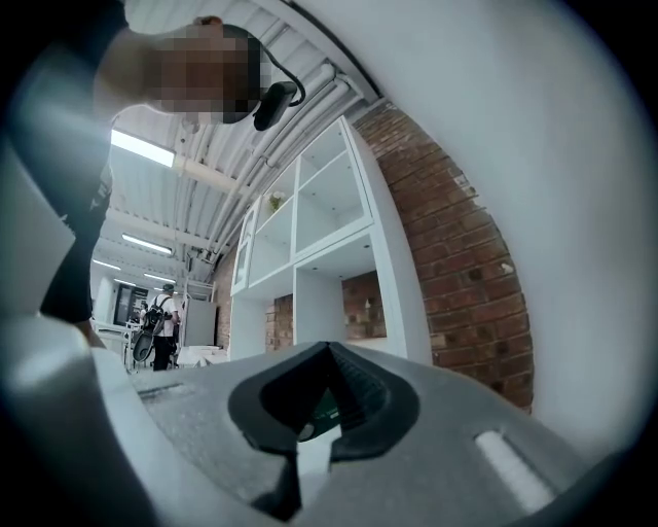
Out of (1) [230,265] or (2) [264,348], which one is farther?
(1) [230,265]

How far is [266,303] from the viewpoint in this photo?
1142 mm

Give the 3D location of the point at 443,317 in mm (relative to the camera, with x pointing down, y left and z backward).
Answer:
(189, -386, -441)

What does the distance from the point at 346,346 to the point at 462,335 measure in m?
0.538

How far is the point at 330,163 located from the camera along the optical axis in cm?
53.0

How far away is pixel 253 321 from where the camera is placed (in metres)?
1.012

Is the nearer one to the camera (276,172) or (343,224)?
(343,224)

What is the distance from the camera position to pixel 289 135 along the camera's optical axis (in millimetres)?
1184

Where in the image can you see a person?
[167, 328]

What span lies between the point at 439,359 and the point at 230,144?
266.7 centimetres

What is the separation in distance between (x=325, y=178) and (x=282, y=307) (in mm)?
926

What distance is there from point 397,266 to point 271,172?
186.1 centimetres

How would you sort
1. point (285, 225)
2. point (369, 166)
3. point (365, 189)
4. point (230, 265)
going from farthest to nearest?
point (230, 265) > point (285, 225) > point (369, 166) > point (365, 189)

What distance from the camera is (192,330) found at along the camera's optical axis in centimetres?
214.6

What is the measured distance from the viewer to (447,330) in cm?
41.9

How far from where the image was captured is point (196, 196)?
2.101 m

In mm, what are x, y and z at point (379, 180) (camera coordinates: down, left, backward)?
(-304, -187, -526)

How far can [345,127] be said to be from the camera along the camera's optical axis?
21.03 inches
